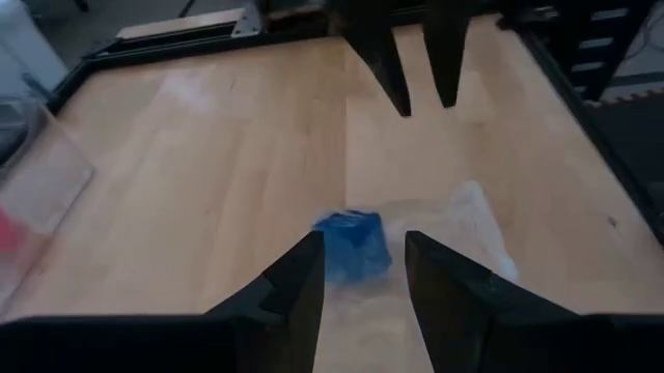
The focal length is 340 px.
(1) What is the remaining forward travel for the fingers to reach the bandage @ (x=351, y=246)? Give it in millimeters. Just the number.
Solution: 122
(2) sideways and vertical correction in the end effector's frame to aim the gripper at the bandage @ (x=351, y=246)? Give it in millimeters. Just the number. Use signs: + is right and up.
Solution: 2, -68
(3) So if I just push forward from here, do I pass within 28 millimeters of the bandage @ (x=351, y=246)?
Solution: no
